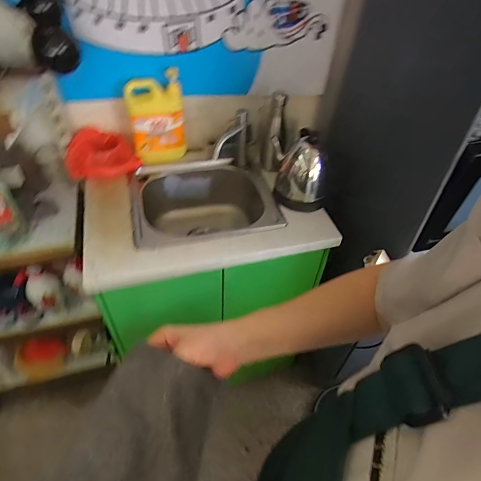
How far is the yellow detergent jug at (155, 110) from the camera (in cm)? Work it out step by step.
Opposite edges: (148, 78), (163, 163)
Real size ≈ 25.1 cm
Size in pixels = √((163 - 148)² + (163 - 78)²) = 86 px
Focal length ≈ 350 px
Distance from the camera = focal length · real size / size in pixels = 350 · 25.1 / 86 = 102.2 cm
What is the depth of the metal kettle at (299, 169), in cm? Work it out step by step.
Opposite edges: (313, 131), (293, 210)
Real size ≈ 21.2 cm
Size in pixels = √((313 - 293)² + (210 - 131)²) = 81 px
Distance from the camera = focal length · real size / size in pixels = 350 · 21.2 / 81 = 91.6 cm
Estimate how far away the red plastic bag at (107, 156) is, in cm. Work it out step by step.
Opposite edges: (64, 161), (141, 161)
Real size ≈ 22.2 cm
Size in pixels = 141 - 64 = 77 px
Distance from the camera = focal length · real size / size in pixels = 350 · 22.2 / 77 = 100.9 cm
